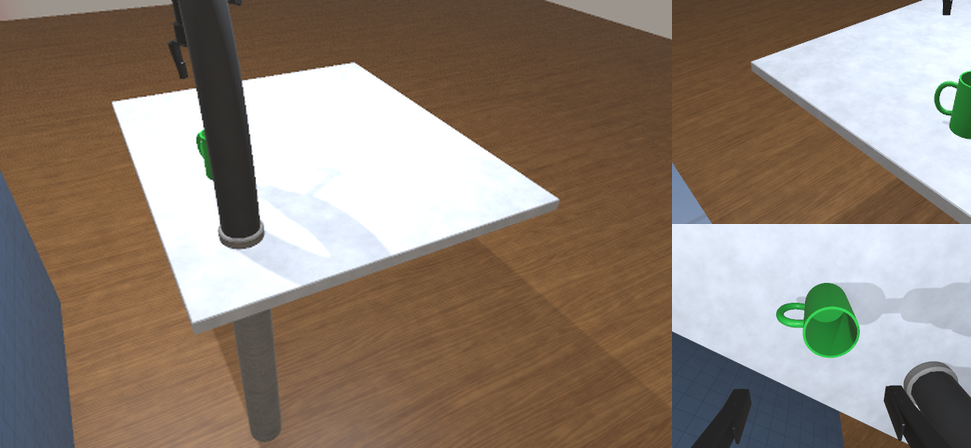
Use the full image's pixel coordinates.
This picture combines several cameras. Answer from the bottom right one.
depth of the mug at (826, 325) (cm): 36.6
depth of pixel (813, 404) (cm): 101.1
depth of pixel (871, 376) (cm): 43.1
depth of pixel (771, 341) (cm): 39.2
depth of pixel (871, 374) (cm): 42.9
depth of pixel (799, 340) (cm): 39.2
